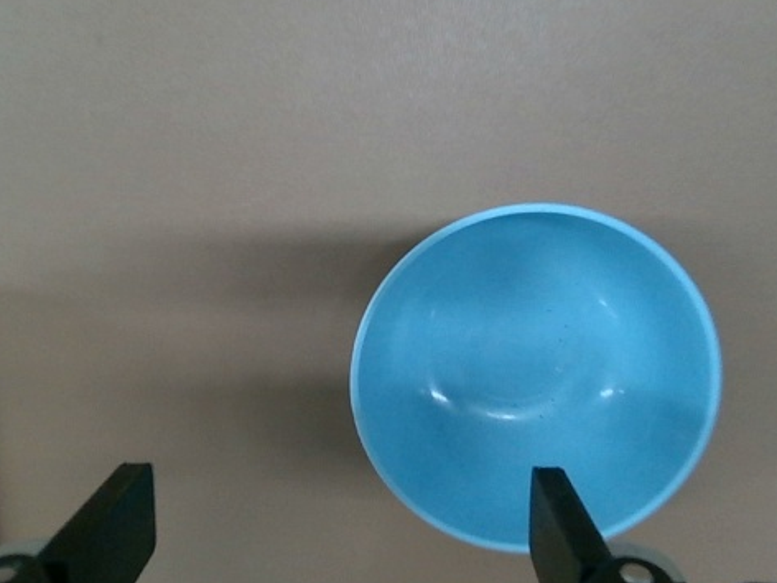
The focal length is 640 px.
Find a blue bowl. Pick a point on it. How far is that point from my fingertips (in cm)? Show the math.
Where the fingertips would meet: at (345, 480), depth ≈ 16.4 cm
Blue bowl: at (539, 335), depth ≈ 27.4 cm
Forward = object depth - fingertip depth = 27.4 - 16.4 = 11.0 cm
Right of the fingertips ≈ 7.6 cm
Down from the fingertips ≈ -2.1 cm
Straight-line distance = sqrt(forward^2 + right^2 + down^2) = sqrt(11.0^2 + 7.6^2 + (-2.1)^2) = 13.5 cm
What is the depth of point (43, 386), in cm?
30.0
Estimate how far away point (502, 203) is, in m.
0.274
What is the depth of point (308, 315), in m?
0.287
